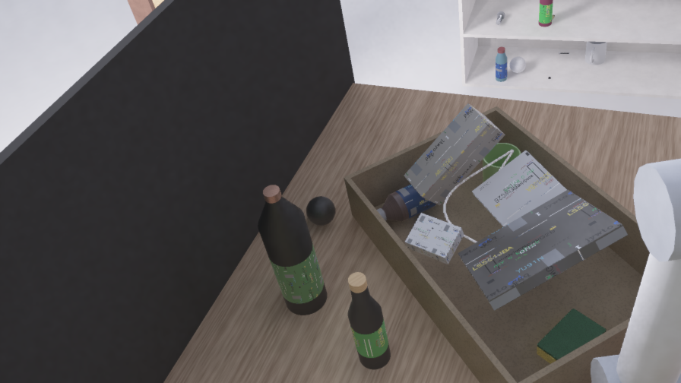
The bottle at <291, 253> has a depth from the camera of 1.22 m.
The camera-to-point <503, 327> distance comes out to 1.25 m.
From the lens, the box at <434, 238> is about 1.29 m away.
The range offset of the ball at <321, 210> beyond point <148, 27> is 0.38 m.
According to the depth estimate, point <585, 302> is 1.26 m from the camera.
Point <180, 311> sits 1.30 m from the camera.
